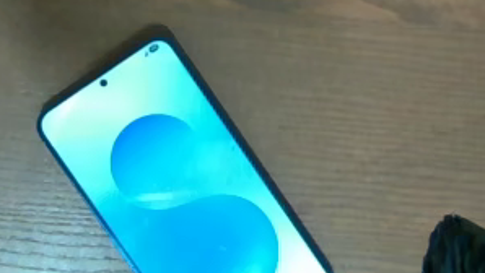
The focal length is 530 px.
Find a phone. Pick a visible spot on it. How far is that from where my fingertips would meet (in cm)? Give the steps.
Where the fingertips would meet: at (173, 247), depth: about 9.5 cm
Phone: at (139, 134), depth: about 24.6 cm
Forward = object depth - fingertip depth = 24.6 - 9.5 = 15.1 cm
Right of the fingertips: about -1.7 cm
Down from the fingertips: about 0.1 cm
Distance = sqrt(forward^2 + right^2 + down^2) = sqrt(15.1^2 + (-1.7)^2 + 0.1^2) = 15.2 cm
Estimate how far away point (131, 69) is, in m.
0.246
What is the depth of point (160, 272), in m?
0.244
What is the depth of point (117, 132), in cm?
24.5
